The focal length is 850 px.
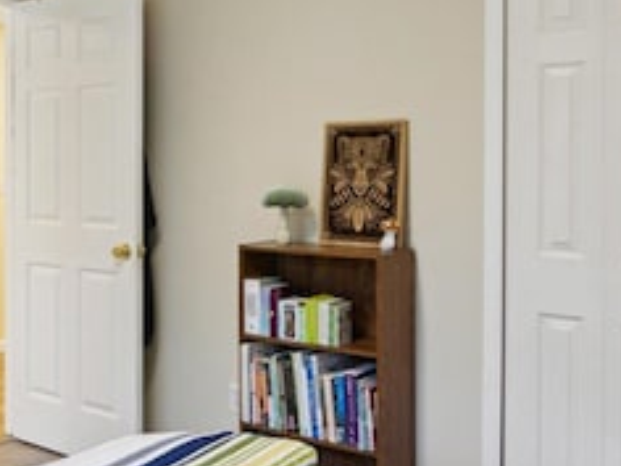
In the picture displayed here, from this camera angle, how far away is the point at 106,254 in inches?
148

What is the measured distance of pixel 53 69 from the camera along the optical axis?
3915 millimetres

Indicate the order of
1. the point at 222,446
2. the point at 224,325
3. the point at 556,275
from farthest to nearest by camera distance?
the point at 224,325, the point at 556,275, the point at 222,446

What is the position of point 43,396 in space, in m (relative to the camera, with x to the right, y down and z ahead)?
(-1.30, 0.79, 4.06)

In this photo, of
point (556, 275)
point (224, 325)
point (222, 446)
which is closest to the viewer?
point (222, 446)

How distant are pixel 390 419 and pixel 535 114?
3.75 feet

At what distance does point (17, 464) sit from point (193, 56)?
2025 mm

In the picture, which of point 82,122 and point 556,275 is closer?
point 556,275

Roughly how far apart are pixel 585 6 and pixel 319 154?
3.61 feet

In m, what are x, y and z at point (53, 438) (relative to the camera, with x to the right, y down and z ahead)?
(-1.23, 0.97, 4.03)

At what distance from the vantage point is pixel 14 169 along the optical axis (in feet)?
13.6

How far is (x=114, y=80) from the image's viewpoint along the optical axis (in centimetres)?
368

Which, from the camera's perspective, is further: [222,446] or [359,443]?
[359,443]

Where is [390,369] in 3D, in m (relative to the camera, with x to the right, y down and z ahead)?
(0.26, 0.46, 3.07)

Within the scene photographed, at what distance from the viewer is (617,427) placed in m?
2.86

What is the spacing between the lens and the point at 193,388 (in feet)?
12.5

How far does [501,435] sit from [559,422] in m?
0.20

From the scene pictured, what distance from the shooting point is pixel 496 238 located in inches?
119

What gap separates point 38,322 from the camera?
406cm

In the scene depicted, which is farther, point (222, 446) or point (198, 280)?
point (198, 280)

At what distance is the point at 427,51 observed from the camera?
311cm

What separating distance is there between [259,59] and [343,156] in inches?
23.0

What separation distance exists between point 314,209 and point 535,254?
87 centimetres
